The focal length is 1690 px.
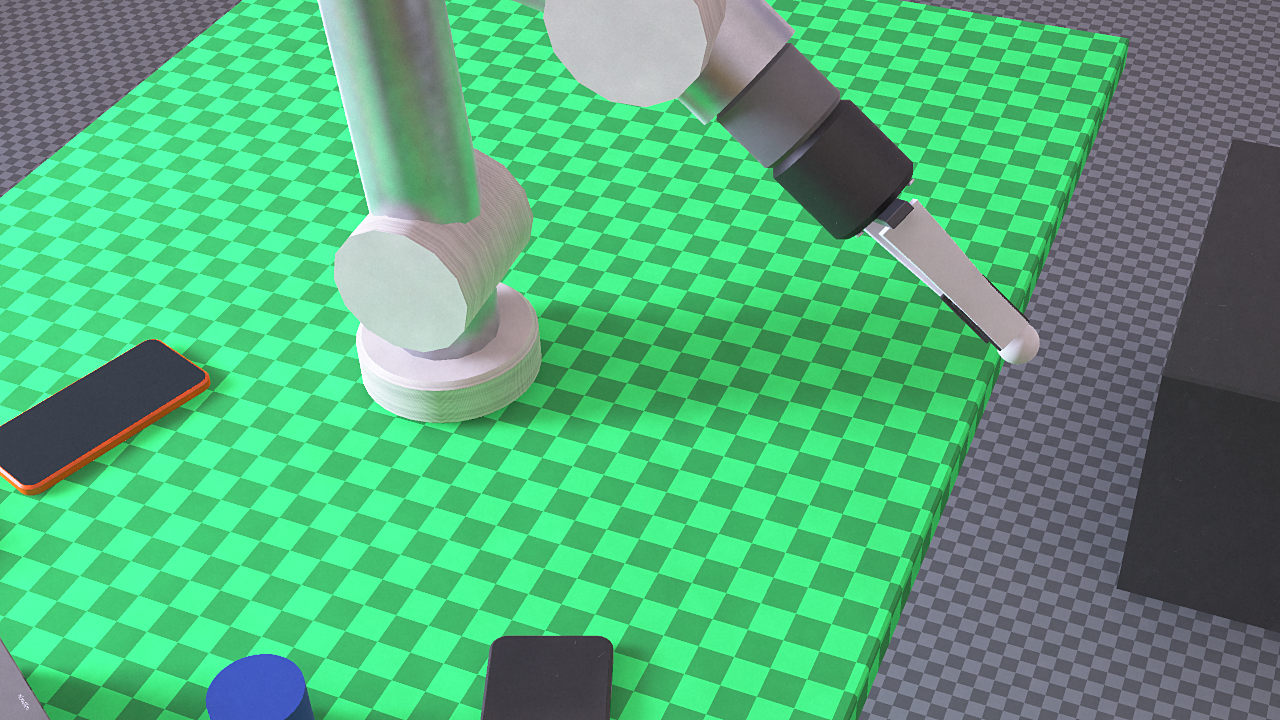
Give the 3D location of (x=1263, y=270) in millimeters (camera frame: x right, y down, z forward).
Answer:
(737, -106, 2003)

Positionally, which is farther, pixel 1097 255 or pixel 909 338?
pixel 1097 255

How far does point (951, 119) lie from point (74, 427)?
2.300ft

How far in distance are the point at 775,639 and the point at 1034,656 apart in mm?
1170

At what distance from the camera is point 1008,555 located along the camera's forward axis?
2.150 m

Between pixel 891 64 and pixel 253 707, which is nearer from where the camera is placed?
pixel 253 707

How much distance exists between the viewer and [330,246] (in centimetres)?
124.0

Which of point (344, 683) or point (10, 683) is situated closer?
point (10, 683)

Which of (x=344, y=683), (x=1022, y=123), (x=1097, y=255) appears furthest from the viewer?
(x=1097, y=255)

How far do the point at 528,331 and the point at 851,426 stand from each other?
0.217 metres

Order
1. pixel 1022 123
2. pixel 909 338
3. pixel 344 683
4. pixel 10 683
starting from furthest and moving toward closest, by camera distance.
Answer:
pixel 1022 123 → pixel 909 338 → pixel 344 683 → pixel 10 683

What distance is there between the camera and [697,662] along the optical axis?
930 mm

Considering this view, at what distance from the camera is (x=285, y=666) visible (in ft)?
2.901

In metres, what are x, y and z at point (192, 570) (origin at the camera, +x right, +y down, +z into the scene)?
(-0.263, 0.124, 0.997)

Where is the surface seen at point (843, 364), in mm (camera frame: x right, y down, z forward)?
(134, 3, 1118)

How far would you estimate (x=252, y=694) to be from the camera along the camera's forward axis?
871 millimetres

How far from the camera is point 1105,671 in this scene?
2.003 m

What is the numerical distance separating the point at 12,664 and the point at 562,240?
20.56 inches

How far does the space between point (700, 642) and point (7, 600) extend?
0.404 meters

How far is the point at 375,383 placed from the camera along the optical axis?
108.6cm

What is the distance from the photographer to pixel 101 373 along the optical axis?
3.693 feet

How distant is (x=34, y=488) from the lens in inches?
41.16

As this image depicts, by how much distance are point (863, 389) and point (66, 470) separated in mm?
507
